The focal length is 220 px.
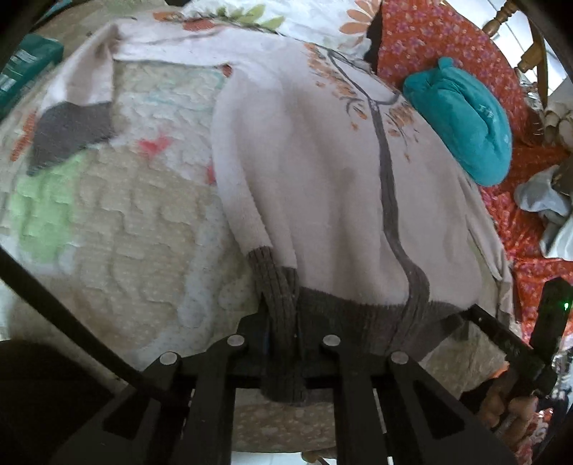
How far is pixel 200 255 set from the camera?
118 millimetres

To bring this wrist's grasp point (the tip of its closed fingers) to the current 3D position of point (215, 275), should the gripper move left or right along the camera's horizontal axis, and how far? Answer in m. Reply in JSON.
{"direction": "left", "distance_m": 0.038}

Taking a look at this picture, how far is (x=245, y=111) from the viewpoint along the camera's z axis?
0.570ft

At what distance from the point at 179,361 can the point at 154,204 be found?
0.303 ft

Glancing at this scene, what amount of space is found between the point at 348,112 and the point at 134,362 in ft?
1.07

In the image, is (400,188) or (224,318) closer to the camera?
(224,318)

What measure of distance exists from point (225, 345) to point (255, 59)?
334 millimetres

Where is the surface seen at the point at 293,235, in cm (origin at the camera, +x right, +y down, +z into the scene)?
(0.6, -0.3, 14.5)

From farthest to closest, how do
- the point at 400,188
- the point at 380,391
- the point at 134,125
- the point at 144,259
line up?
the point at 400,188
the point at 134,125
the point at 144,259
the point at 380,391

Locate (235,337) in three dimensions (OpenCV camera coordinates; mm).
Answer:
(-18, 37, 78)

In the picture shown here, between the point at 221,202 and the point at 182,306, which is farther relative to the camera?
the point at 221,202

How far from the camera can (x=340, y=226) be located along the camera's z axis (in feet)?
0.52

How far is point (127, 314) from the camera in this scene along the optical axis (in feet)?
0.30

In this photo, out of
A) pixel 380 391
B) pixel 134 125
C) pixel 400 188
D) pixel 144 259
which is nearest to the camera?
pixel 380 391

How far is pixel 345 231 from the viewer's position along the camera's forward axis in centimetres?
15.7

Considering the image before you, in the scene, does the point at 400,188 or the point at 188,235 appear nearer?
the point at 188,235

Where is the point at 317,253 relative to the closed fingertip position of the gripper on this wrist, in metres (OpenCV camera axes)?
(0.023, -0.026, 0.016)

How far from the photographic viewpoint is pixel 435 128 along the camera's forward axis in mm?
378

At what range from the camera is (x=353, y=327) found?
133 mm

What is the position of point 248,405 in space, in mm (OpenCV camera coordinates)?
(-21, 99, 105)

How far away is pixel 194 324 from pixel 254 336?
0.04 m

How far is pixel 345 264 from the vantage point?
0.15 meters

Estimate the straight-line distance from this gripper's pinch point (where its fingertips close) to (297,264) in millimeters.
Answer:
23

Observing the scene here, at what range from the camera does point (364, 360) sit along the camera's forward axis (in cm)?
6.5

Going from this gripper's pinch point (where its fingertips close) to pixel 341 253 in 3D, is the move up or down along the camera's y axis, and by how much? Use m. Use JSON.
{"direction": "up", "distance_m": 0.026}

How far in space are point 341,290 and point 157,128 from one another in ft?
0.60

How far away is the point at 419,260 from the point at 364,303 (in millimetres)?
95
